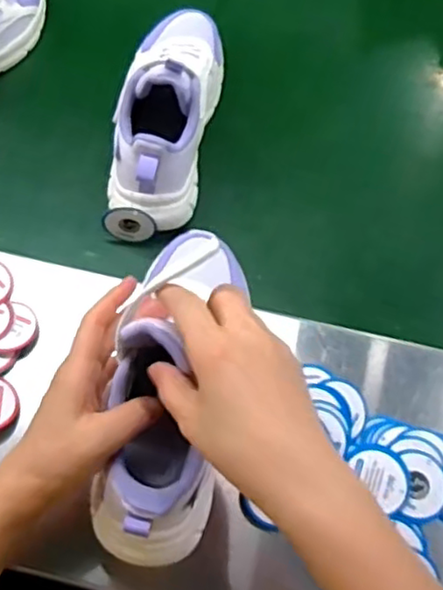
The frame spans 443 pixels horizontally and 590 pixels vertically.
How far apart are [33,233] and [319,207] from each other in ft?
0.90

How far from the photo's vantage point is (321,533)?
1.039 feet

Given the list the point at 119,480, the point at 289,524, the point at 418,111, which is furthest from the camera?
the point at 418,111

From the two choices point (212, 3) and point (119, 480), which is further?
point (212, 3)

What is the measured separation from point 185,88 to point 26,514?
349 mm

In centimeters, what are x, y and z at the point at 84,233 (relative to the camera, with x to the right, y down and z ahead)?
(-12.7, -5.7, 59.2)

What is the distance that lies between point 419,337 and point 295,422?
28.9cm

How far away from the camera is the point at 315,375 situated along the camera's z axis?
515mm

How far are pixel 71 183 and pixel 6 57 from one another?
0.16 meters

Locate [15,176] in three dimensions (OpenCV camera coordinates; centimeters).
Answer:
(-19.9, -11.5, 60.8)

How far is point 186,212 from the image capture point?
1.933 feet

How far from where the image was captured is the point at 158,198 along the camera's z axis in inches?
22.09

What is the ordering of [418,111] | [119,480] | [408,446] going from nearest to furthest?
[119,480]
[408,446]
[418,111]

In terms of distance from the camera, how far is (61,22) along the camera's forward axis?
0.69 m

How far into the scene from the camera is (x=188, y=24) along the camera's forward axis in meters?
0.62

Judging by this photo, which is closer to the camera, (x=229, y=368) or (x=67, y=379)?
(x=229, y=368)

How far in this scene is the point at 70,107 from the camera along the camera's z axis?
0.64m

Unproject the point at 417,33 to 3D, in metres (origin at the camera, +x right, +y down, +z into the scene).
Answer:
(0.209, -0.282, 0.712)

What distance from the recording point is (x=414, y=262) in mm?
628

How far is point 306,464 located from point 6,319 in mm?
296

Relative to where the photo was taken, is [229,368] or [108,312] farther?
[108,312]

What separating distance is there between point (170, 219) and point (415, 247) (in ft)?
0.78

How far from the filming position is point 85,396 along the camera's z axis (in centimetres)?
40.3
